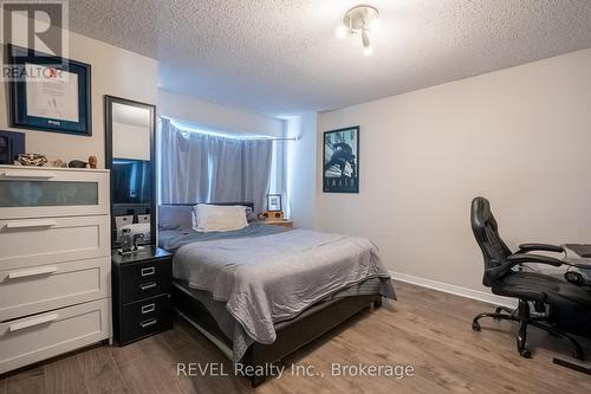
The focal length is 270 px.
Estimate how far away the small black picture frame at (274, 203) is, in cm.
469.9
